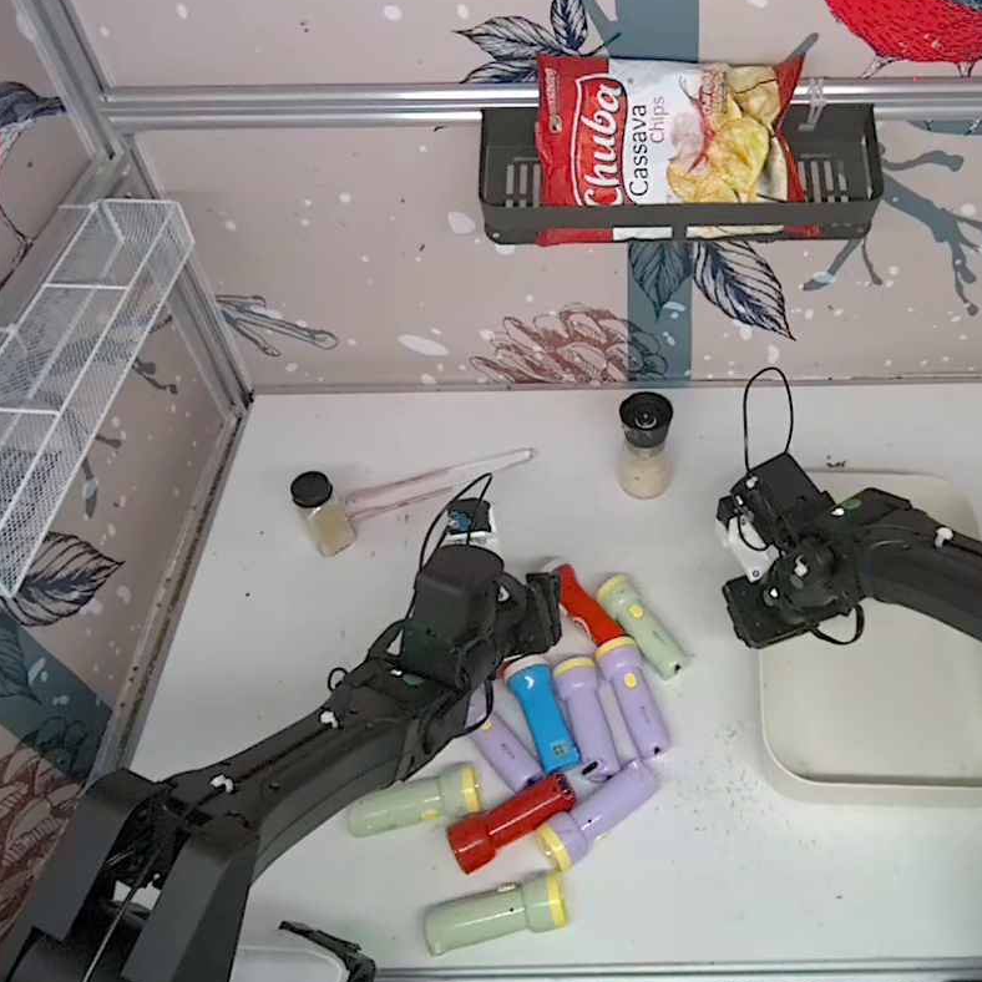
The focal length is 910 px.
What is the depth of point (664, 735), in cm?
90.2
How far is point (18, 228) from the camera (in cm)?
85.6
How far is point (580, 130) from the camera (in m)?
0.878
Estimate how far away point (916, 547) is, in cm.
63.8
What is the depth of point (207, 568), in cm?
106.5
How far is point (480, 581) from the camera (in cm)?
68.8
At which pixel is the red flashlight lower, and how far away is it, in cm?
(474, 843), 81.7 cm
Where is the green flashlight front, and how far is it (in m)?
(540, 900), 0.781 m
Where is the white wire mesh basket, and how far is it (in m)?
(51, 354), 0.836 m
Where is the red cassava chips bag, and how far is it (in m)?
(611, 128), 0.884 m
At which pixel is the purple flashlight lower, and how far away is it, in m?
(600, 809), 0.839 m
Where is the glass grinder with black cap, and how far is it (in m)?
(646, 469), 1.084 m
